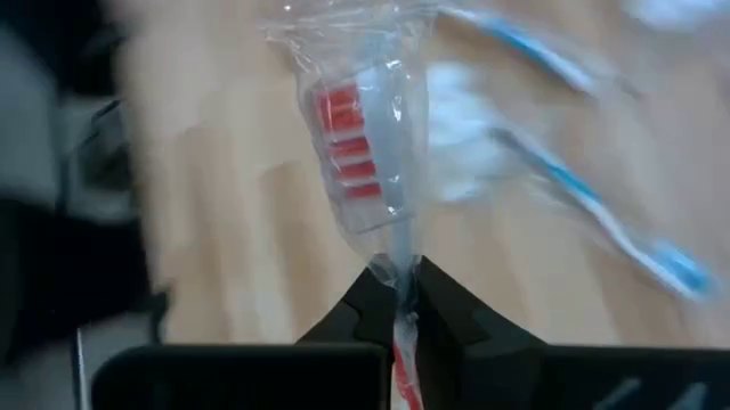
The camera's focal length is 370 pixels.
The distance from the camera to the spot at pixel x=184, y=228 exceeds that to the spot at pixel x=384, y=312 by 28cm.
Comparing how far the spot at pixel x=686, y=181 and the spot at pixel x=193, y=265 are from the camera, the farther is the spot at pixel x=193, y=265.
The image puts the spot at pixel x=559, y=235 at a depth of 23cm.
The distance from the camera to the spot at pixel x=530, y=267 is 24cm.
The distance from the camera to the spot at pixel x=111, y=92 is 41cm.
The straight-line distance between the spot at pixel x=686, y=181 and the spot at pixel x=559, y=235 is 7cm.
